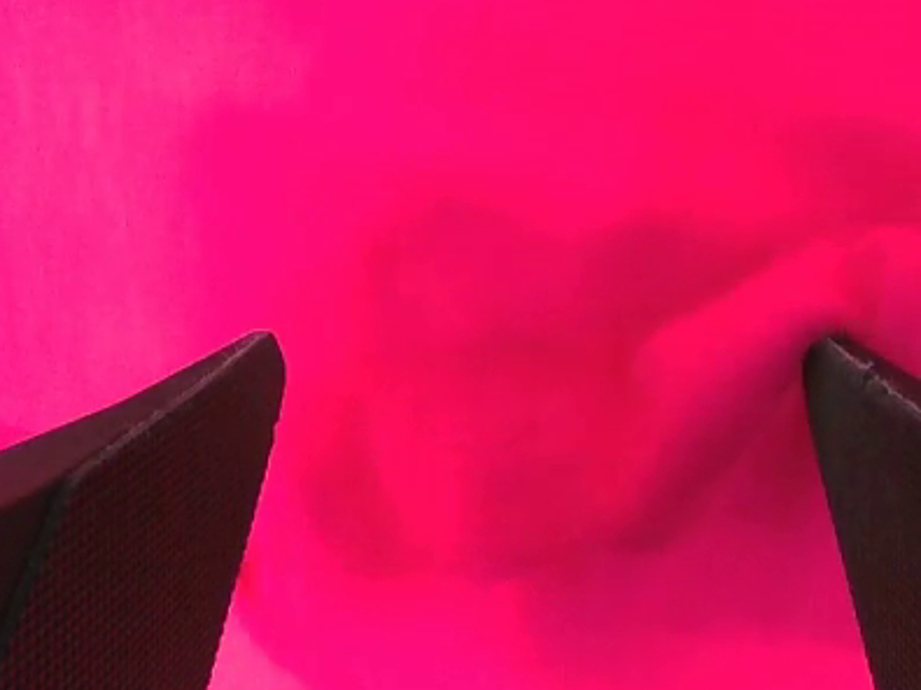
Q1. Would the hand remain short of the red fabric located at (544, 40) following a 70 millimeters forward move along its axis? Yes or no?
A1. No

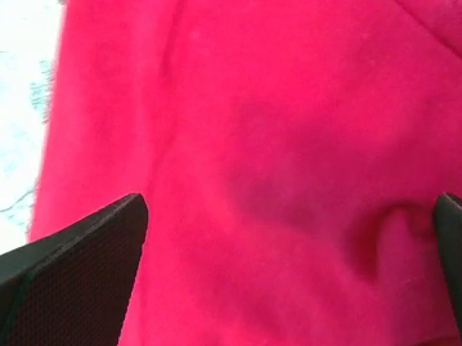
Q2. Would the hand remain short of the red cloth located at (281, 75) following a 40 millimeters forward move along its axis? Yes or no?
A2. Yes

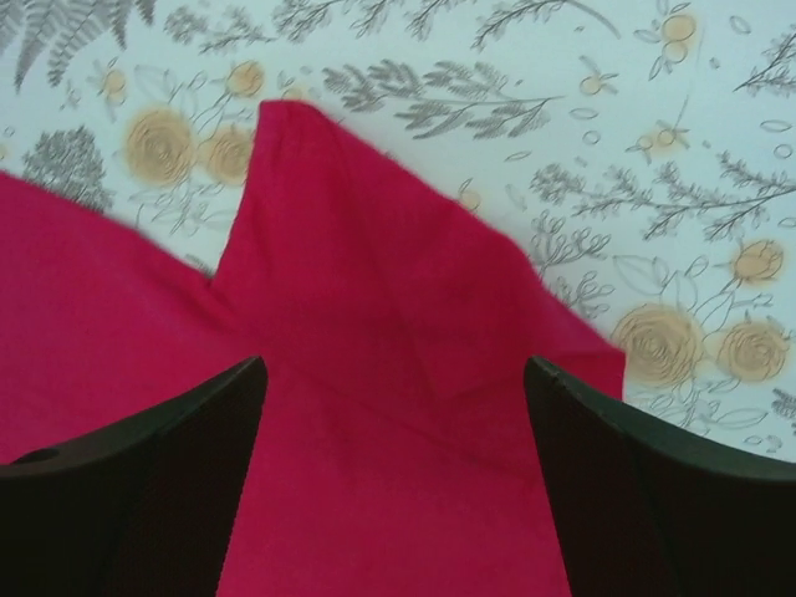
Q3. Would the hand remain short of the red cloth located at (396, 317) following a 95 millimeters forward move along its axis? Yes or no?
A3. No

